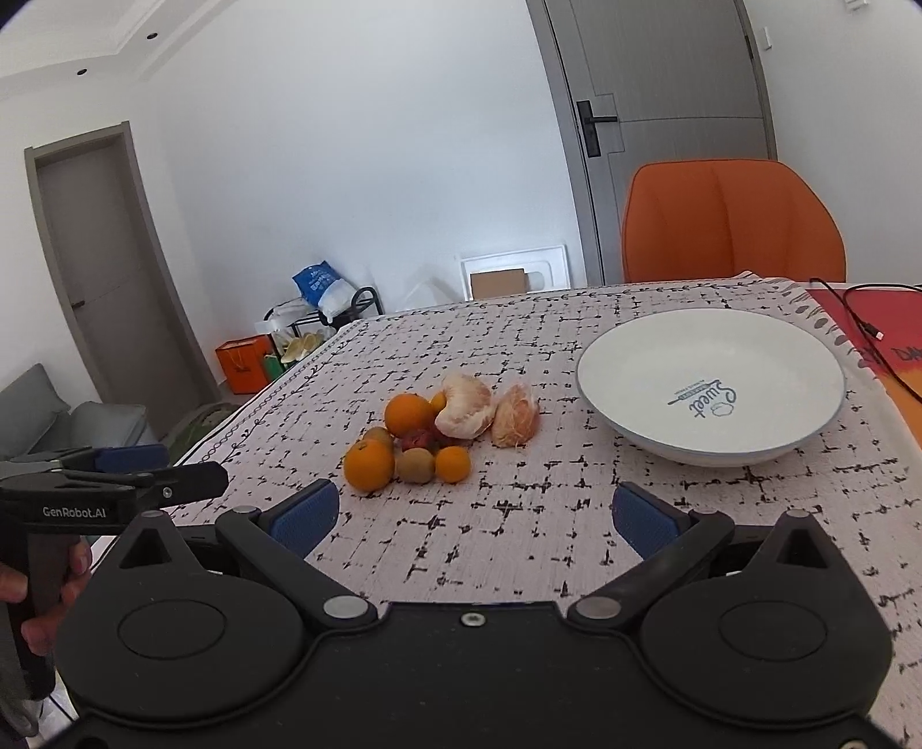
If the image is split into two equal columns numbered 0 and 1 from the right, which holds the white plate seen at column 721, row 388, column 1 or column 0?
column 0
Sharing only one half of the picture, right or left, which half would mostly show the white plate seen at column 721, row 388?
right
